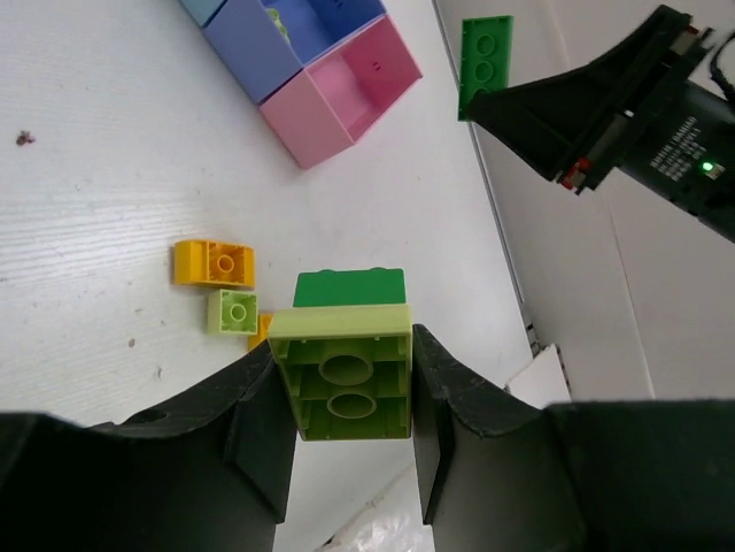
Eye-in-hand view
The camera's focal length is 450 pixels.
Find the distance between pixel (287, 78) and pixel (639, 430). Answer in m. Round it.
0.40 metres
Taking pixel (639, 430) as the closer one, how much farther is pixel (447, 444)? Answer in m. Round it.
0.03 metres
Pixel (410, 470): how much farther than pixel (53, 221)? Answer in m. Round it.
0.19 metres
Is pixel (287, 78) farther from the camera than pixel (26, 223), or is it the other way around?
pixel (287, 78)
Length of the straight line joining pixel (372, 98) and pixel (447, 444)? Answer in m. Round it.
0.52 metres
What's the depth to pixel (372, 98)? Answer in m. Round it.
0.53 metres
